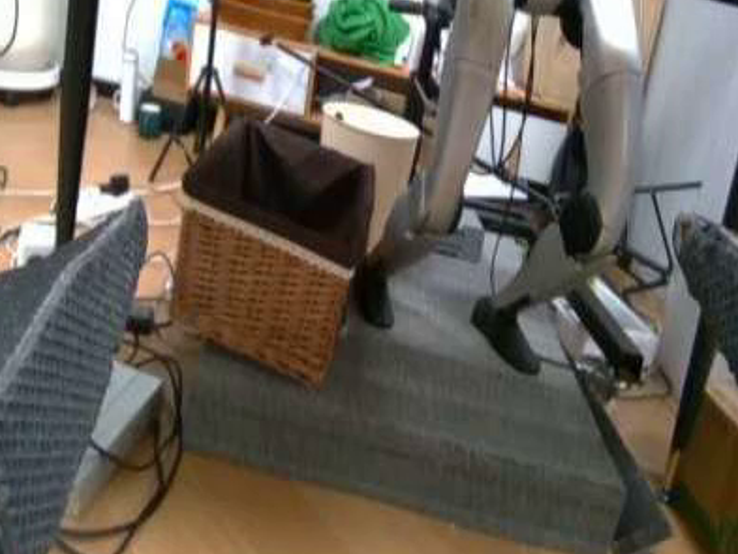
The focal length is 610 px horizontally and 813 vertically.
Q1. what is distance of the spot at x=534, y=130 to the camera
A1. 253.8 cm

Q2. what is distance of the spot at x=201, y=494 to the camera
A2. 100.4 cm

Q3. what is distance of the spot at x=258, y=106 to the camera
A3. 235.4 cm

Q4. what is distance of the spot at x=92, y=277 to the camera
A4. 8.7 cm

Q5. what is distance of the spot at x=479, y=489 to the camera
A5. 107.1 cm

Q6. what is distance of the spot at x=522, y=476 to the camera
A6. 106.2 cm

